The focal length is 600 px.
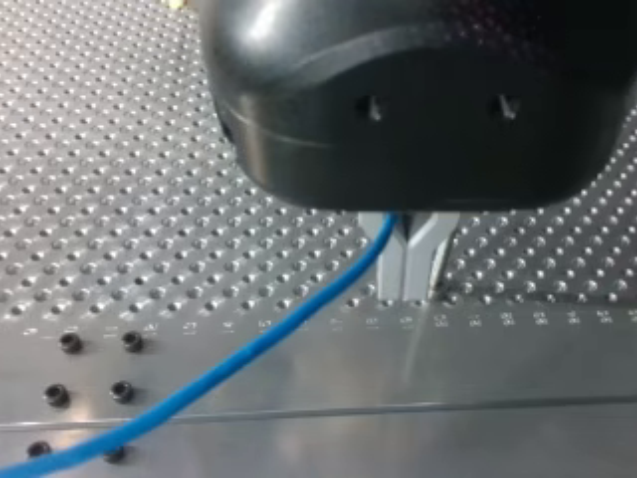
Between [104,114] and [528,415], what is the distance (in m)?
0.369

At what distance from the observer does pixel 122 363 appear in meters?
0.312

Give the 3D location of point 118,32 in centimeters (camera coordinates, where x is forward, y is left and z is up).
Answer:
(56.7, 18.0, 18.5)

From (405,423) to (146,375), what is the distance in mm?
131

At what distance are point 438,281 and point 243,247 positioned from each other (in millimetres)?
121

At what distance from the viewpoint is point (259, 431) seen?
0.943ft

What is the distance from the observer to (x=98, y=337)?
1.057 ft

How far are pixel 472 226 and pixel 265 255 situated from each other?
0.461 ft

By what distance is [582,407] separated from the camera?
30.4 centimetres

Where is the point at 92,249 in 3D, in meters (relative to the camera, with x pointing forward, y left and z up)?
(0.369, 0.134, -0.007)

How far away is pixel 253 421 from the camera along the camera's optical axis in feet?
0.956

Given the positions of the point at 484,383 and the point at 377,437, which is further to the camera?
the point at 484,383

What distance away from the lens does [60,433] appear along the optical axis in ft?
0.927

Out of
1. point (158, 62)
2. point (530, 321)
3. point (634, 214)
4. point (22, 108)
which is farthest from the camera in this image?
point (158, 62)

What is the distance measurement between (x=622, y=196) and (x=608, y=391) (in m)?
0.181

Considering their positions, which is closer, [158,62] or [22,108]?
[22,108]

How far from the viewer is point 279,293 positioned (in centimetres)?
35.1

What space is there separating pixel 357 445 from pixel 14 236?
0.785 ft

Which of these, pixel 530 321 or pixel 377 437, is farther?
pixel 530 321

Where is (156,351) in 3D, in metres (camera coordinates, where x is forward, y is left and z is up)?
(0.318, 0.084, -0.058)

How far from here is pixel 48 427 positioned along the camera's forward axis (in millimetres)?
285

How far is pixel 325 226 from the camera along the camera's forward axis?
0.394 metres

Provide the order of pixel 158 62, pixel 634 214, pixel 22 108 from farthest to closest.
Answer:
pixel 158 62 → pixel 22 108 → pixel 634 214
